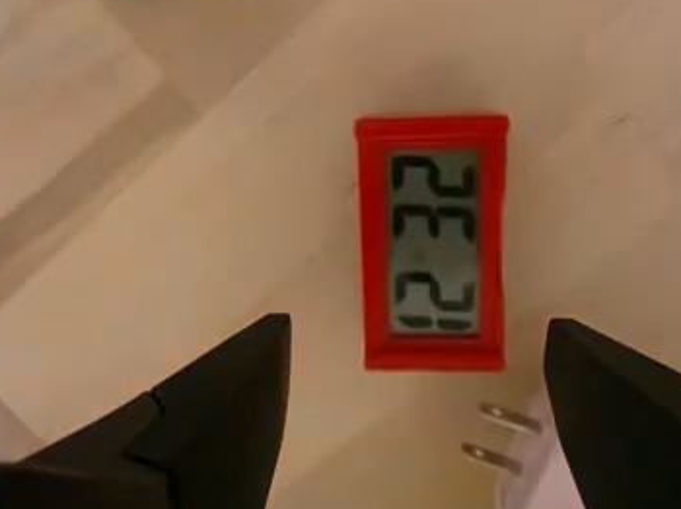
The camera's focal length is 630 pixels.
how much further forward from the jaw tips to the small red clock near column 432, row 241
roughly 0.046 m

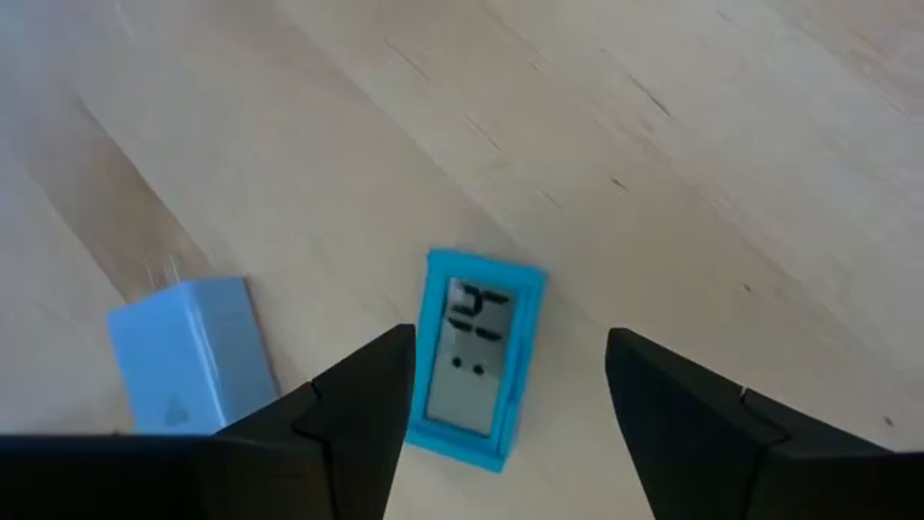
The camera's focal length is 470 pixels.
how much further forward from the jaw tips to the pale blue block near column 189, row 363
roughly 0.041 m

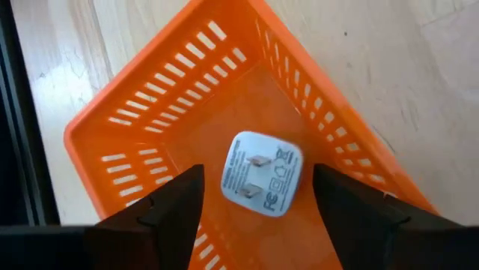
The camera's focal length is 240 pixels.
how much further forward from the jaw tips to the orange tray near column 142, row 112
roughly 0.033 m

